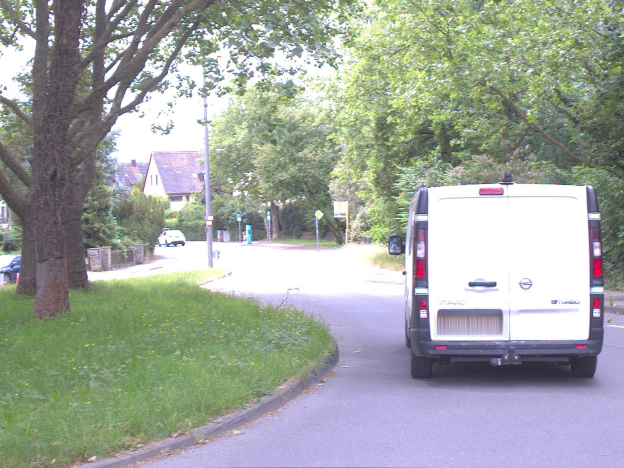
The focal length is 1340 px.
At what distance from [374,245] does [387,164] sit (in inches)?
744

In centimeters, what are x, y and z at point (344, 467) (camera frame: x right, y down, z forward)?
(21, 148, 854)

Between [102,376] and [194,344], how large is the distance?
3000 mm

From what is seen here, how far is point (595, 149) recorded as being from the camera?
36.0 meters

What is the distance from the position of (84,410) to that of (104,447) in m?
0.78

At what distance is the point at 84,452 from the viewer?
27.5 ft

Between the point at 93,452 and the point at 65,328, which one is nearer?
the point at 93,452

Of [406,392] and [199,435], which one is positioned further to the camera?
[406,392]

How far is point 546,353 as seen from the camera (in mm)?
12135

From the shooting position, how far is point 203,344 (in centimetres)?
1482

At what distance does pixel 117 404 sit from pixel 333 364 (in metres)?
3.99

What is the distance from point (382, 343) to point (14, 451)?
33.1 feet

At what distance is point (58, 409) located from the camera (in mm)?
9556

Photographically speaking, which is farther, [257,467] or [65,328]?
[65,328]

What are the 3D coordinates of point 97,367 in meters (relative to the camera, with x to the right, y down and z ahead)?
(-1.93, 1.20, 12.07)

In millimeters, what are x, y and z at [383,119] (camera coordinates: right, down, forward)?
(2604, -4183, 48964)

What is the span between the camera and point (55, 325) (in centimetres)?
1702

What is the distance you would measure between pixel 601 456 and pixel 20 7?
81.1ft

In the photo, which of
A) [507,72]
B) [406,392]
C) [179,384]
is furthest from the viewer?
[507,72]

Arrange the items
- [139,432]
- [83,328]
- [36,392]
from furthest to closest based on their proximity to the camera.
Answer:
1. [83,328]
2. [36,392]
3. [139,432]

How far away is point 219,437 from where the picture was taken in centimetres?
969

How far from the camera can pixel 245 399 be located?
34.9 ft

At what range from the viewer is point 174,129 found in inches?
1299
